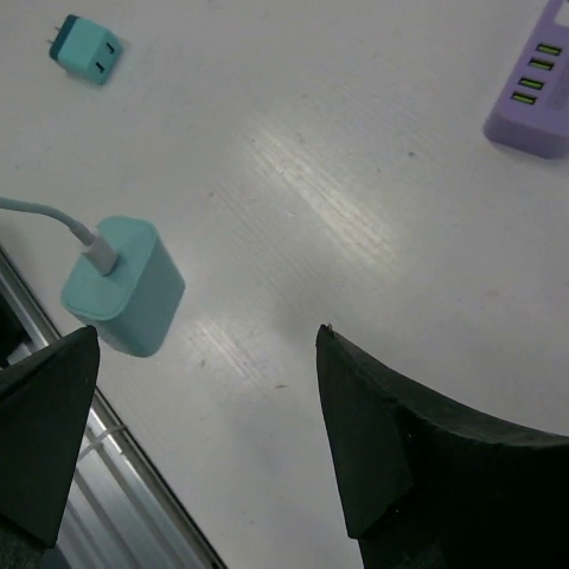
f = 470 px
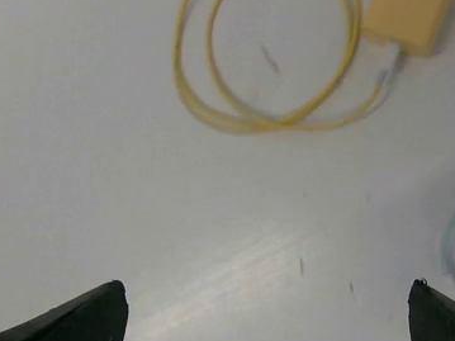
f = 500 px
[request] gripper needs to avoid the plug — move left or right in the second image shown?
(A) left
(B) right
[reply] A
